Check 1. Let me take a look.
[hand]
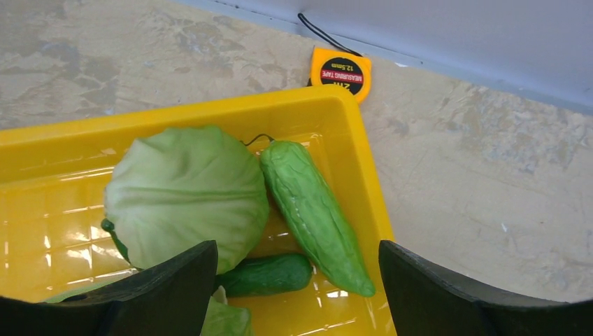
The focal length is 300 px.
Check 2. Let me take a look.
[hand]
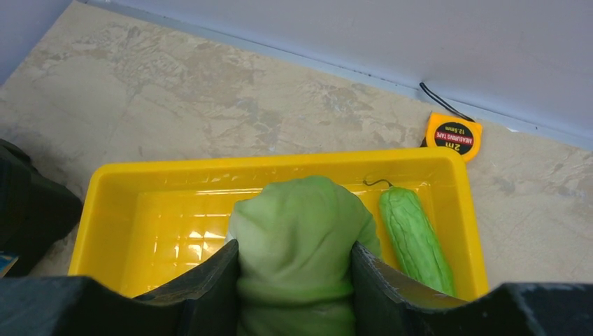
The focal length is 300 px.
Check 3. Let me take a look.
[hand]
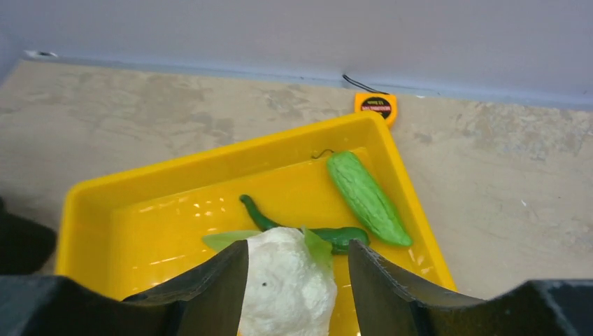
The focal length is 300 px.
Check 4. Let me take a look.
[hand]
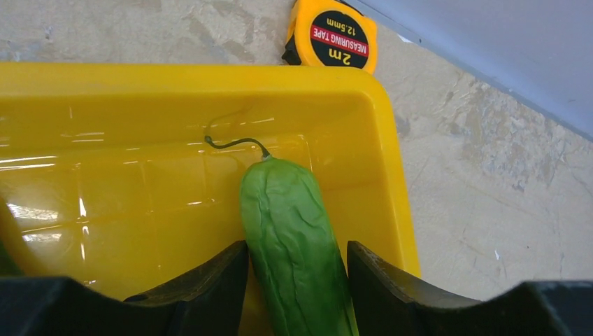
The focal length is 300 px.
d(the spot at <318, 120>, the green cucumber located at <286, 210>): 5.6 centimetres
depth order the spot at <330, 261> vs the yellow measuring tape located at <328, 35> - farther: the yellow measuring tape located at <328, 35>
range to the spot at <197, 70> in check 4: 10.3 centimetres
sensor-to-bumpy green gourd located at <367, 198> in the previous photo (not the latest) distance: 32.3 centimetres
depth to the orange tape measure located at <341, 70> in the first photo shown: 27.4 centimetres
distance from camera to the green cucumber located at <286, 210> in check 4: 12.5 centimetres
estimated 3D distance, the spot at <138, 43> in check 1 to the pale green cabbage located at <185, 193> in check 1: 19.3 centimetres
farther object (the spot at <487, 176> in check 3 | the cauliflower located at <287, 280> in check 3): the spot at <487, 176> in check 3
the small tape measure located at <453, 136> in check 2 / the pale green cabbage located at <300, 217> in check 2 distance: 26.6 centimetres
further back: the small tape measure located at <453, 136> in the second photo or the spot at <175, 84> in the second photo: the spot at <175, 84> in the second photo
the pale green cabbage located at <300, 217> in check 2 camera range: 12.3 centimetres
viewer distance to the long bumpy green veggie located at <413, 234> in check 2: 27.3 centimetres
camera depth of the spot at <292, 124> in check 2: 37.7 centimetres
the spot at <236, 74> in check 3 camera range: 48.0 centimetres
